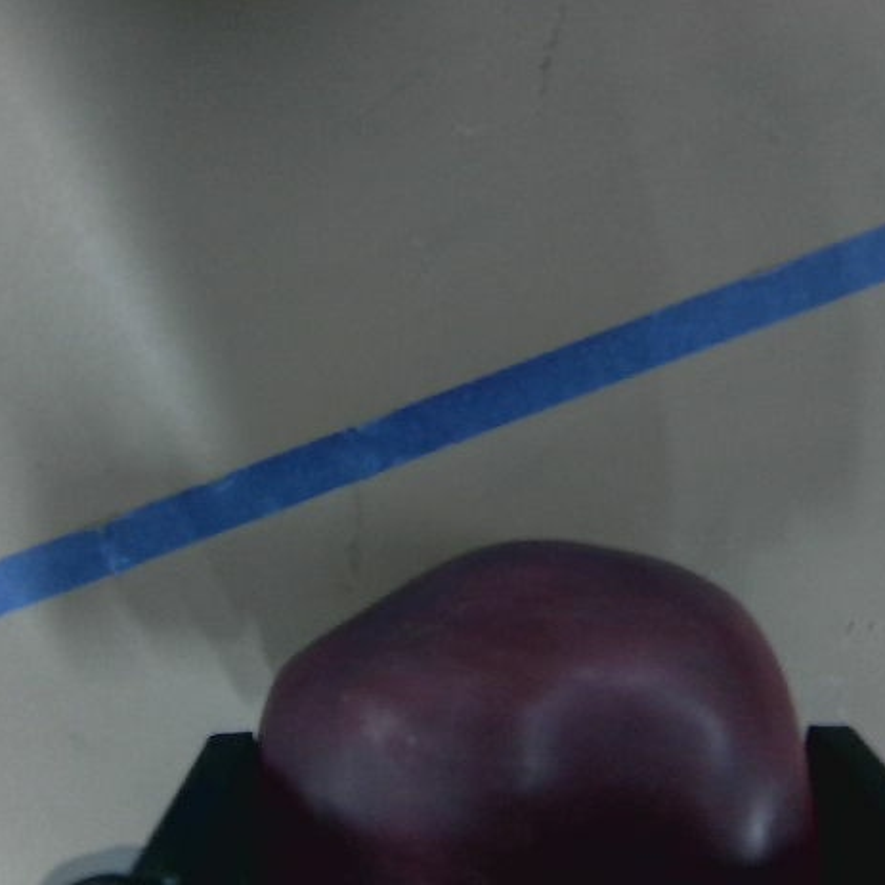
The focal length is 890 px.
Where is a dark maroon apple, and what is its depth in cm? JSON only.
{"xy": [547, 713], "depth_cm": 13.2}
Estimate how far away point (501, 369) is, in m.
0.154
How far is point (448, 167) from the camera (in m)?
0.142
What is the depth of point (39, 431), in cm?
14.7
